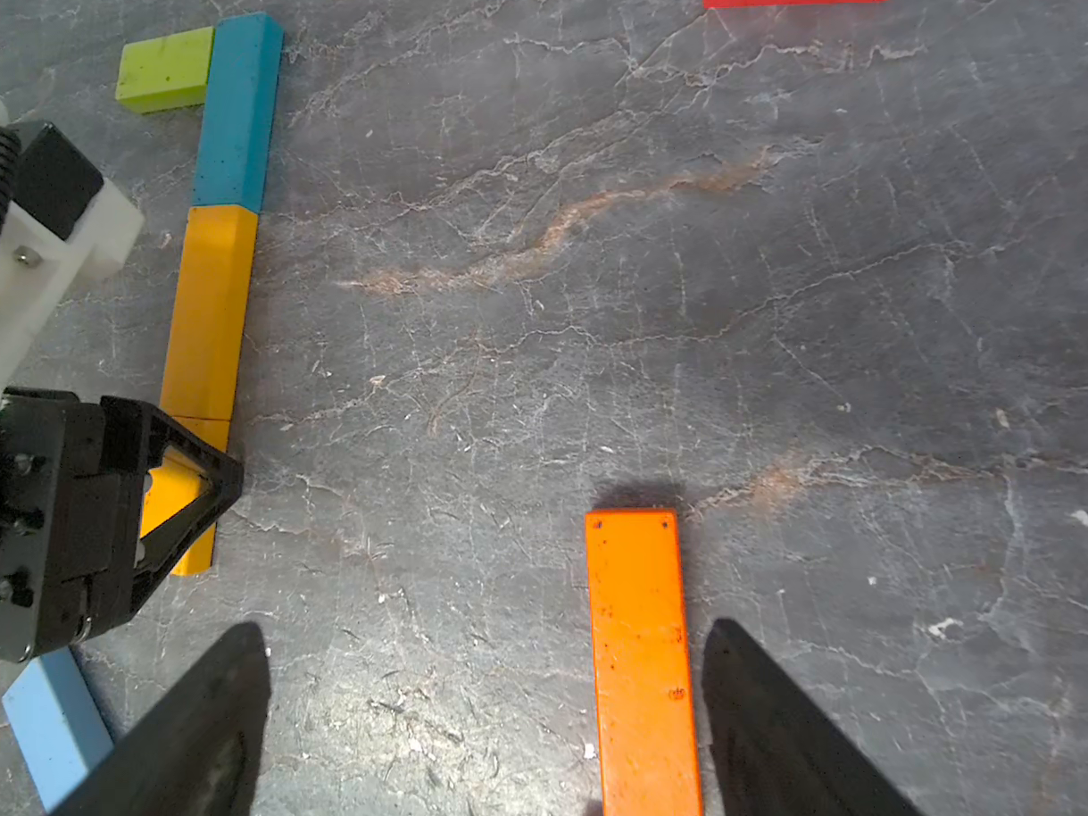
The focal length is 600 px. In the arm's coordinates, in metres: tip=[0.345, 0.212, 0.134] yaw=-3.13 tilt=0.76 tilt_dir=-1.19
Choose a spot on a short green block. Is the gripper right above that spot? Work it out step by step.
Short green block: at (162, 70)
Spot straight below the gripper: (599, 575)
Gap right in the image ≈ -0.210 m
Gap up in the image ≈ 0.214 m
Image right, in the arm's axes = (cos(yaw), sin(yaw)) = (cos(-3.13), sin(-3.13)) = (-1.000, -0.012)
Image up, in the arm's axes = (-sin(yaw), cos(yaw)) = (0.012, -1.000)
Move = gap right × image right + gap up × image up = -0.210 × (-1.000, -0.012) + 0.214 × (0.012, -1.000) = (0.213, -0.211) m
Goal = tip + move = (0.345, 0.212) + (0.213, -0.211) = (0.558, 0.001) m
Distance to move = √(0.213² + (-0.211)²) = 0.300 m
Lined up (within 0.02 m)? 0.300 ≥ 0.02, so no
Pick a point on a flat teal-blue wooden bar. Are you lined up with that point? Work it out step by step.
Flat teal-blue wooden bar: at (236, 111)
Spot straight below the gripper: (599, 575)
Gap right in the image ≈ -0.162 m
Gap up in the image ≈ 0.185 m
Image right, in the arm's axes = (cos(yaw), sin(yaw)) = (cos(-3.13), sin(-3.13)) = (-1.000, -0.012)
Image up, in the arm's axes = (-sin(yaw), cos(yaw)) = (0.012, -1.000)
Move = gap right × image right + gap up × image up = -0.162 × (-1.000, -0.012) + 0.185 × (0.012, -1.000) = (0.164, -0.183) m
Goal = tip + move = (0.345, 0.212) + (0.164, -0.183) = (0.509, 0.029) m
Distance to move = √(0.164² + (-0.183)²) = 0.246 m
Lined up (within 0.02 m)? 0.246 ≥ 0.02, so no
